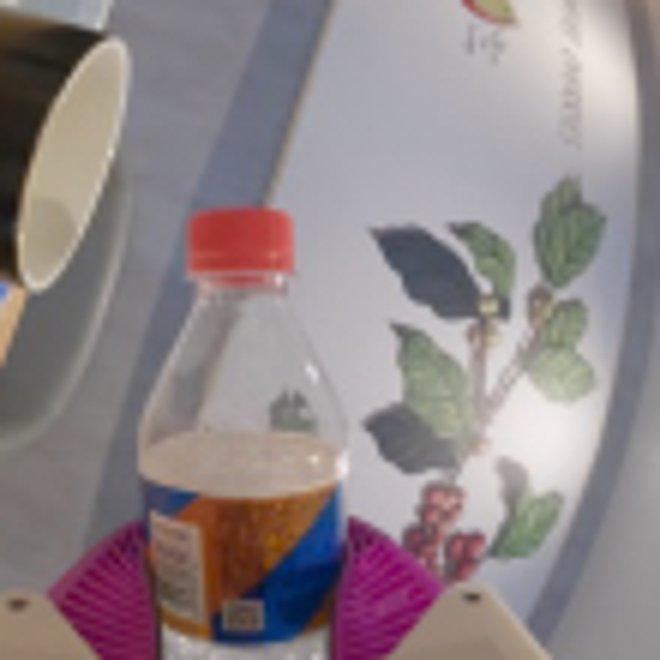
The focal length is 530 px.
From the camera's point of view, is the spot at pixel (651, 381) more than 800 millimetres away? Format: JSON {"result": true}
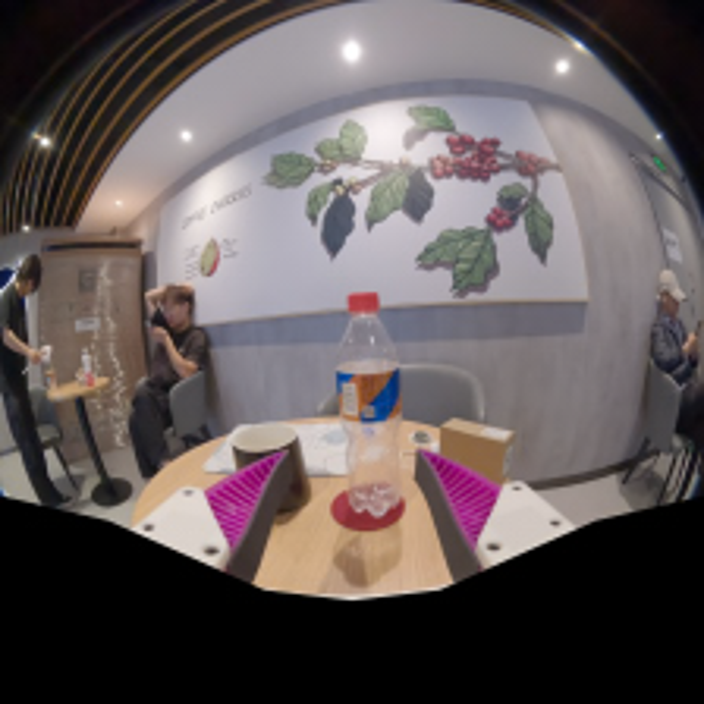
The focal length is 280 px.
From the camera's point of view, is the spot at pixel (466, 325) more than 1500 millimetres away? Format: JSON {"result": false}
